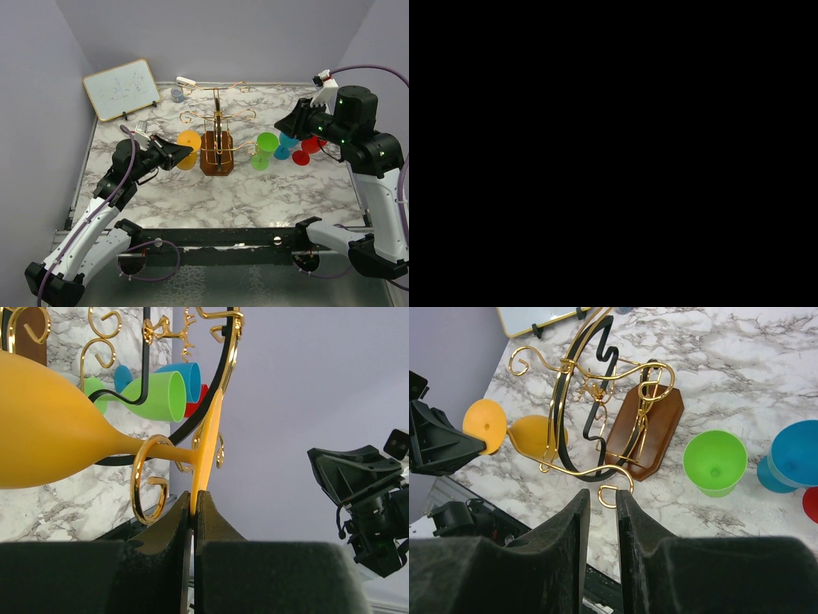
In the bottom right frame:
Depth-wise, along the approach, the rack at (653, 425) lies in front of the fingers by 32 centimeters.
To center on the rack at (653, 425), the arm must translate right.
